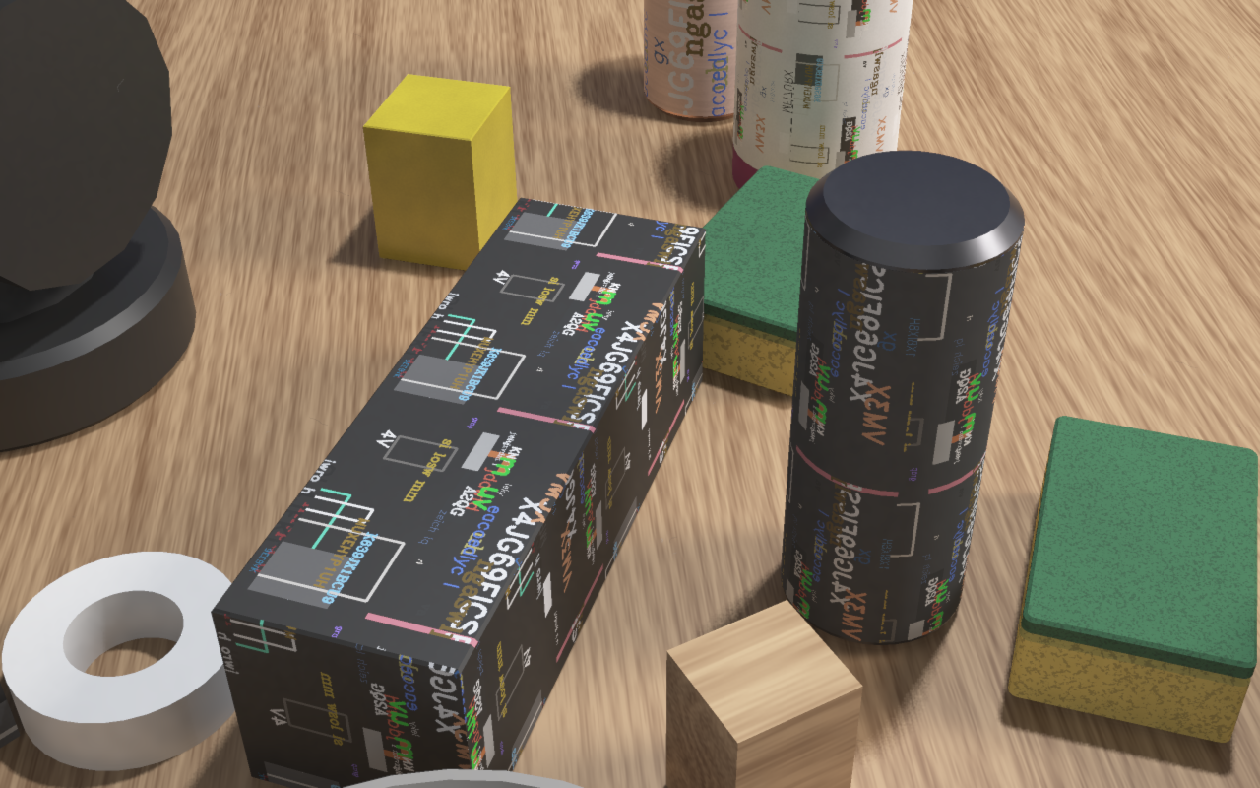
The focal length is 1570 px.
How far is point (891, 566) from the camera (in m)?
0.422
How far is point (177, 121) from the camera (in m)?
0.697
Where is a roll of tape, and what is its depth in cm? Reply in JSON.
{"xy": [134, 702], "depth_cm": 40.7}
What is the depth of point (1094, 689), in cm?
41.7
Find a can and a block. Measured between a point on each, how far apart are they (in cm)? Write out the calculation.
Can: at (894, 389), depth ≈ 38.5 cm
Block: at (760, 707), depth ≈ 36.3 cm
Difference across the image ≈ 8.1 cm
Depth difference = 38.5 − 36.3 = 2.2 cm
Total distance = √(difference across the image² + depth difference²) = √(8.1² + 2.2²) = 8.4 cm
